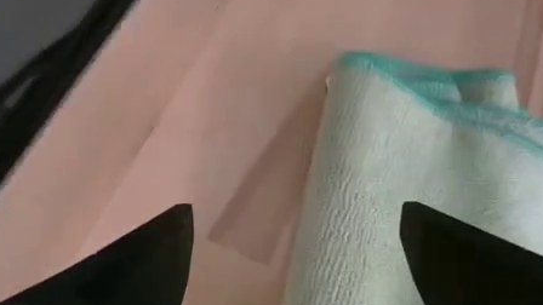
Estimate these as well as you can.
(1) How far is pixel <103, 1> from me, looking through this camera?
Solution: 8.9 inches.
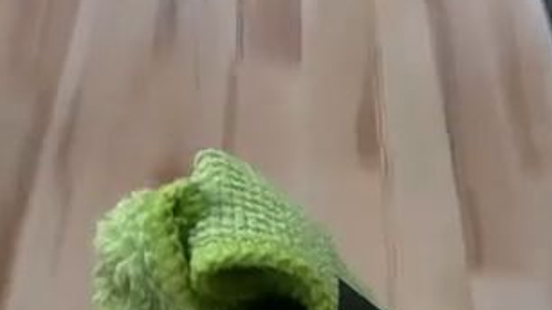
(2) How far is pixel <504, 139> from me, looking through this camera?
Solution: 14.0 inches.
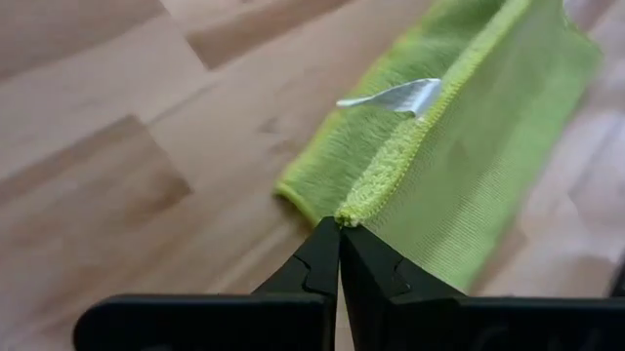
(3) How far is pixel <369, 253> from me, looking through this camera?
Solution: 3.0 inches.
